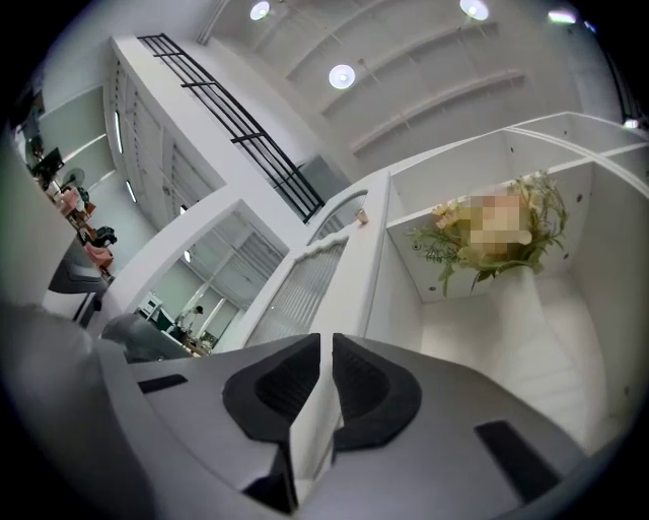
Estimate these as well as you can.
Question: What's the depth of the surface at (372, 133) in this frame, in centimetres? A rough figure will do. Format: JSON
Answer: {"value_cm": 340}

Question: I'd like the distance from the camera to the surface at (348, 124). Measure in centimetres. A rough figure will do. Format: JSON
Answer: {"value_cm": 339}

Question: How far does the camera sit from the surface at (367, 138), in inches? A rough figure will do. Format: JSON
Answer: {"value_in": 140}

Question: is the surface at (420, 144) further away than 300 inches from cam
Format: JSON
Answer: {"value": false}

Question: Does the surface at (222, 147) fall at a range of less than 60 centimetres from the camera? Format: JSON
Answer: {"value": false}

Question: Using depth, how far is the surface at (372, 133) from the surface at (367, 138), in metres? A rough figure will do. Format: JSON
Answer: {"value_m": 0.20}

